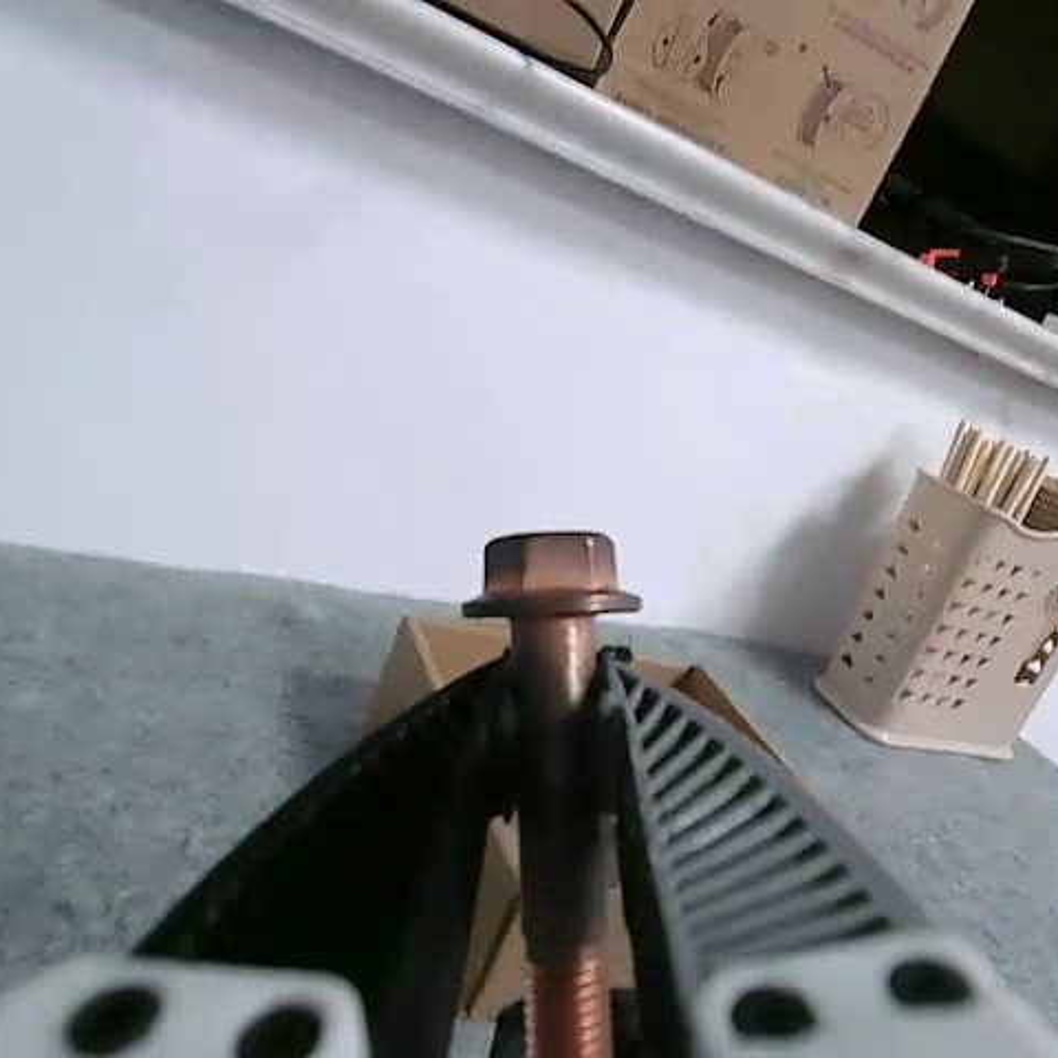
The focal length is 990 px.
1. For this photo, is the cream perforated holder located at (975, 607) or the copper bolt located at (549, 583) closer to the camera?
the copper bolt
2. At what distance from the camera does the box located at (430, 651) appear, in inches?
The depth is 16 in.
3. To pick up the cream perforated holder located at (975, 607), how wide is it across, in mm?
Maybe 133 mm.
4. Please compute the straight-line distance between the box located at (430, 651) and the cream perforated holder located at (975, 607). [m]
It comes to 0.34 m.
